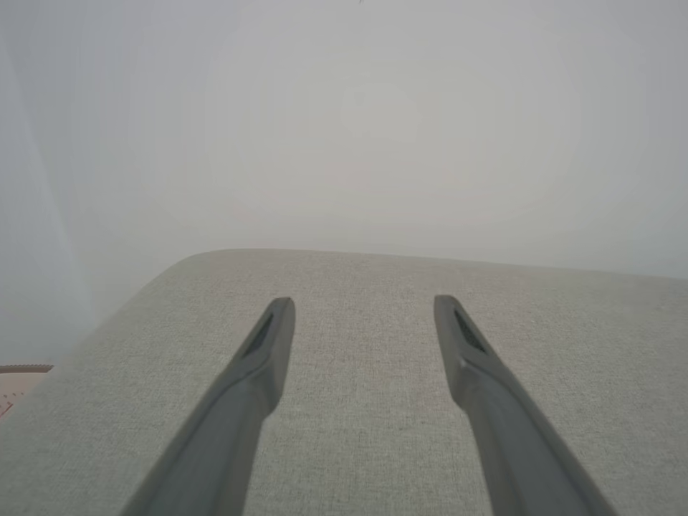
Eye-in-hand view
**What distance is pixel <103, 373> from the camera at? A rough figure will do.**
30 cm

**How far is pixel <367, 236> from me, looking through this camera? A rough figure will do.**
67 cm

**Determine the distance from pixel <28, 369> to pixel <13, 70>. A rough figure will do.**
50 cm

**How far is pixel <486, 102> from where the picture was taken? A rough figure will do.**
53 cm

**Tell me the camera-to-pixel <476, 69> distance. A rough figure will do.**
51 cm

